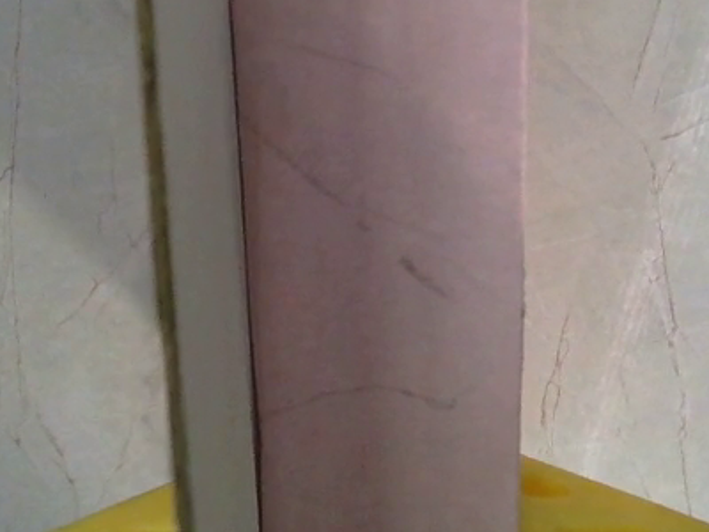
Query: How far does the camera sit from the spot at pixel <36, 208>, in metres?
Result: About 0.193 metres from the camera.
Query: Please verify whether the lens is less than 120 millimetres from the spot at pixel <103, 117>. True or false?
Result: false
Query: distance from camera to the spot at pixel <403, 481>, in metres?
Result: It's about 0.064 metres away.
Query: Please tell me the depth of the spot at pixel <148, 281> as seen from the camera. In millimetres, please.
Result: I'd say 195 millimetres.
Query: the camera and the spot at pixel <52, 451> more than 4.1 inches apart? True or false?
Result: true
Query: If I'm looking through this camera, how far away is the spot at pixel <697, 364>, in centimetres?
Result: Close to 19.8 centimetres.
